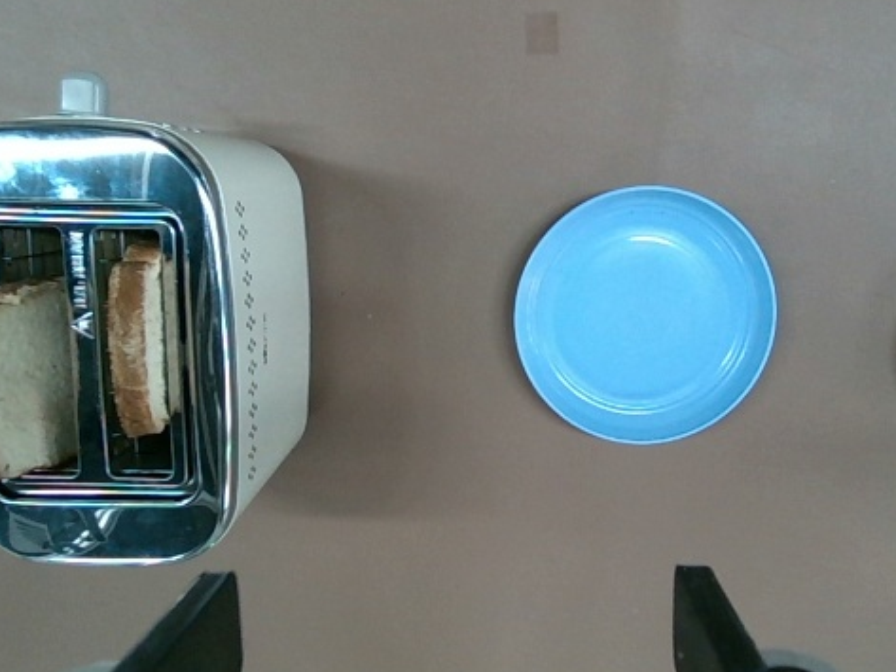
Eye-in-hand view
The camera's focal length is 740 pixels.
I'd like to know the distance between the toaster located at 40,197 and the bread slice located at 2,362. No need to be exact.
Around 0.09 m.

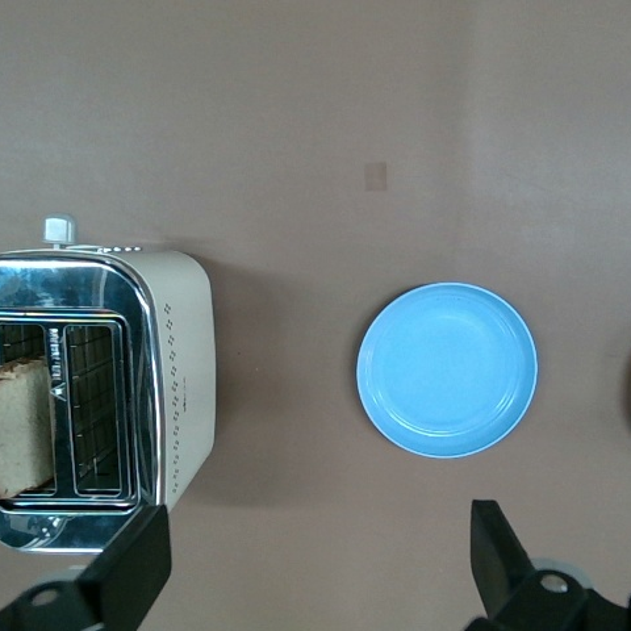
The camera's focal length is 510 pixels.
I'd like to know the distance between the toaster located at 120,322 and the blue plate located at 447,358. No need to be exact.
Around 0.34 m.

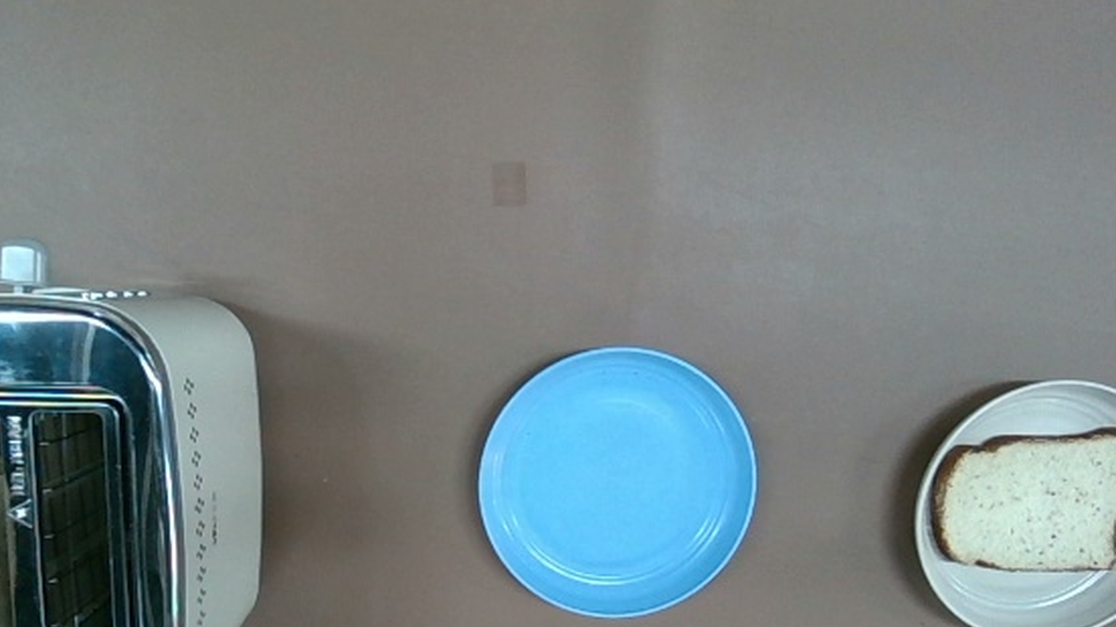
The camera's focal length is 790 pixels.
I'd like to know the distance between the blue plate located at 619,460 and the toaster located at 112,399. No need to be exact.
Around 0.34 m.

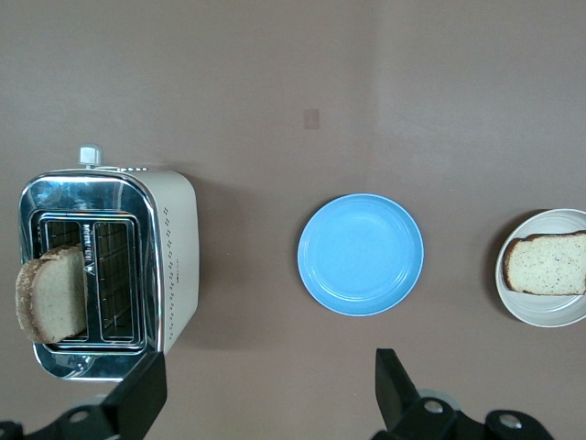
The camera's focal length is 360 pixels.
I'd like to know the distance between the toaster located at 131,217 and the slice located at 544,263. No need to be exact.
Around 0.61 m.

